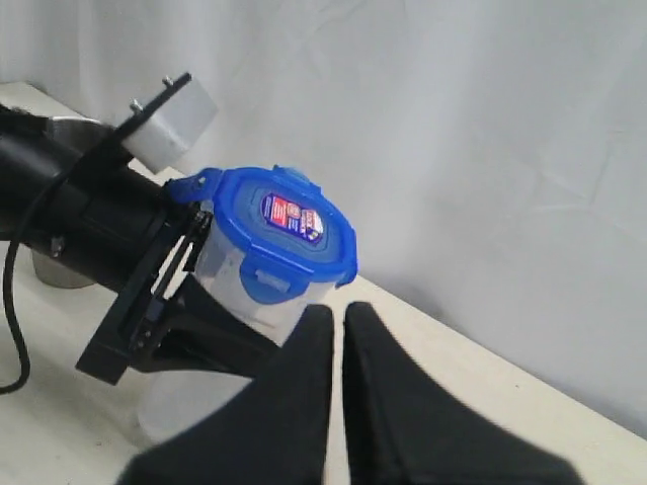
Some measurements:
How far does the spot at (381, 304) sit from the spot at (592, 93) in inches?
10.7 inches.

which one closer to camera, the spot at (594, 235) or the spot at (106, 99)?
The spot at (594, 235).

Does the spot at (592, 93) or the spot at (506, 391) sit farther from the camera?
The spot at (506, 391).

Next: the spot at (357, 317) or the spot at (346, 206), which is closer to the camera?
The spot at (357, 317).

How far is the spot at (381, 304) from where the picture was taken in inches?
20.7 inches.

